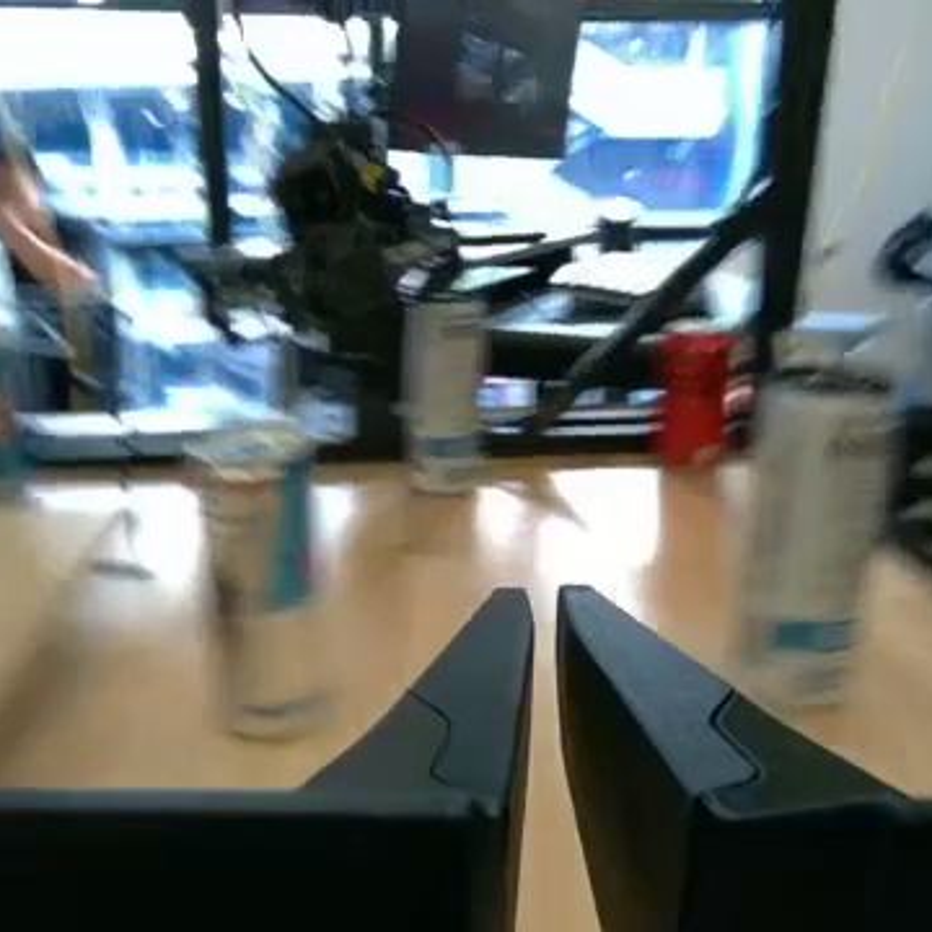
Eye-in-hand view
- From the camera's view, to reach the red can at (695,337), which way must the white can at (446,319) travel horizontally?
= right
- Is the 0.026 m opening of the gripper wide enough for the white can at (446,319)? True or false?
= false
